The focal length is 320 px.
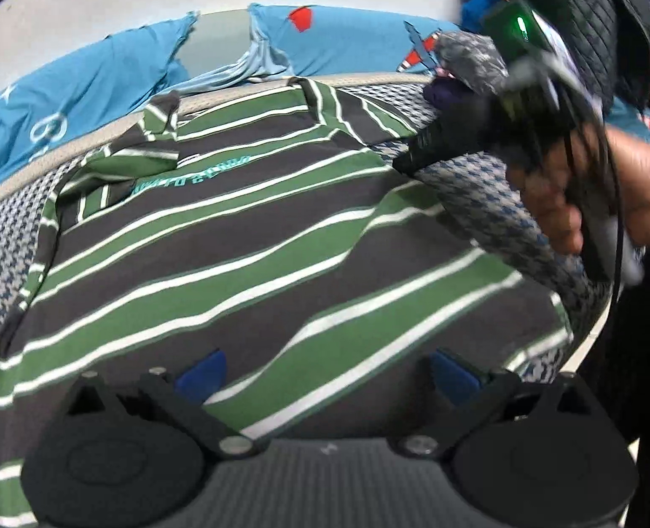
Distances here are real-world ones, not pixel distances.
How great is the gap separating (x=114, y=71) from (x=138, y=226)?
34.6cm

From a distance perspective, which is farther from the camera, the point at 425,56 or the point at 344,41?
the point at 425,56

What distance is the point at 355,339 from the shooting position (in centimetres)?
15.7

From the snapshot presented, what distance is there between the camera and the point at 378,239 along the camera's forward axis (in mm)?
212

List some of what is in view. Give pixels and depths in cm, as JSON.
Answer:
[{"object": "houndstooth bed cover", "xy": [490, 207], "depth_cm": 25.8}]

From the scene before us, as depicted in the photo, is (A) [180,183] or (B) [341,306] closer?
(B) [341,306]

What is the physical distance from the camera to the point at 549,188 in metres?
0.158

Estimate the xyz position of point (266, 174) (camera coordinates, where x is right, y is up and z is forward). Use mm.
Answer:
(-54, 83, 279)

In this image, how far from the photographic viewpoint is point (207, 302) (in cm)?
17.3

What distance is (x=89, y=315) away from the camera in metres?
0.162

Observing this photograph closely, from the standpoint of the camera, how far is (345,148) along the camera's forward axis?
0.310 m

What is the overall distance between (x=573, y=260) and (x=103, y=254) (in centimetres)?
39.9

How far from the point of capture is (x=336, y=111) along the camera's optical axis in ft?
1.228

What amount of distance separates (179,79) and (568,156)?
518mm

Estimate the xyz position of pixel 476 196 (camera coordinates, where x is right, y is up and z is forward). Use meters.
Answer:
(0.143, 0.065, 0.270)

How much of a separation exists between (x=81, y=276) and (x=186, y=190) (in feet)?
0.397

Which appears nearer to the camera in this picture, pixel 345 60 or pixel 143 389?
pixel 143 389

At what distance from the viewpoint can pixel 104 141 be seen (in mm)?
359
